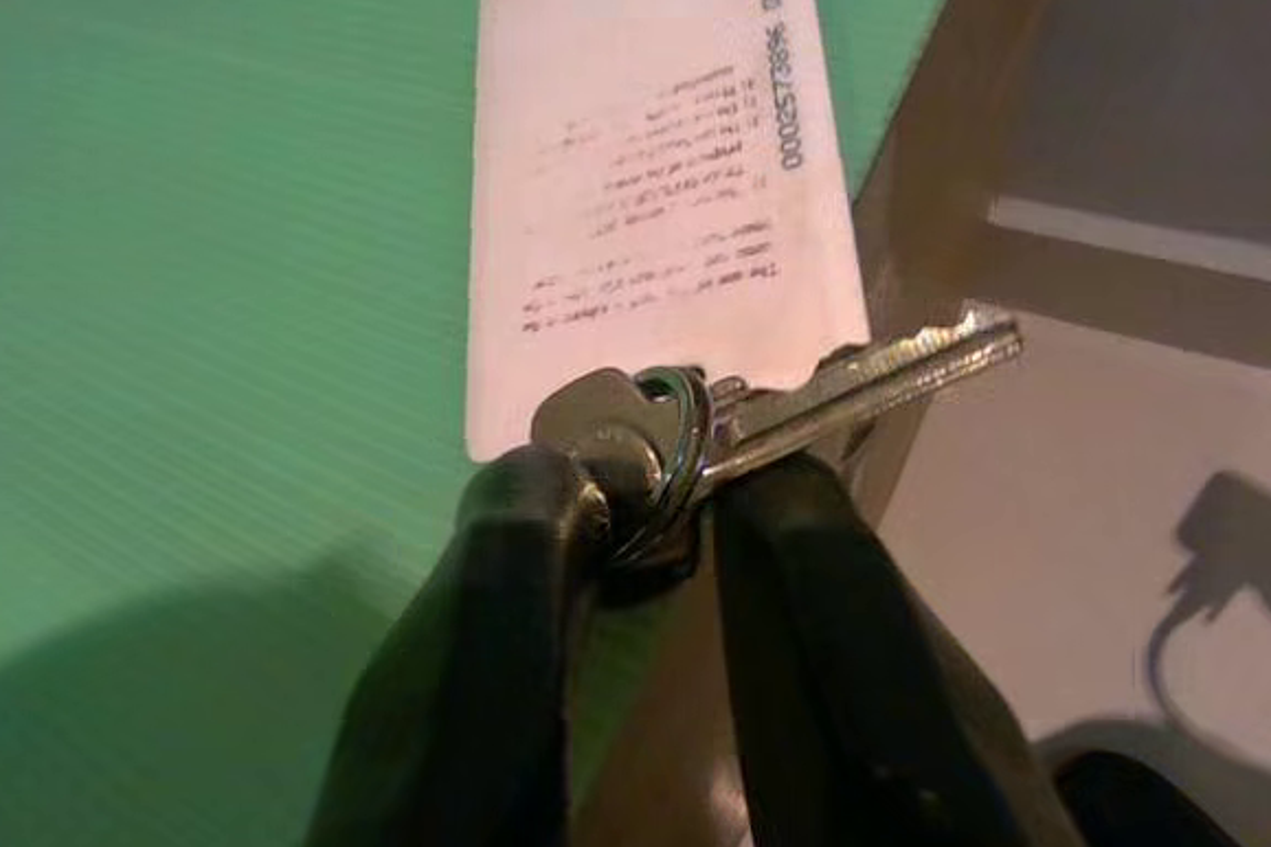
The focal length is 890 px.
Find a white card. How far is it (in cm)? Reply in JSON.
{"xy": [637, 163], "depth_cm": 13.5}
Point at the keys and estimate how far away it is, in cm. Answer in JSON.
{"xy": [751, 415], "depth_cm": 10.0}
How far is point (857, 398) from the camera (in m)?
0.10
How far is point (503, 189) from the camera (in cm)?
14.7
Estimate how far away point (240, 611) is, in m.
0.13
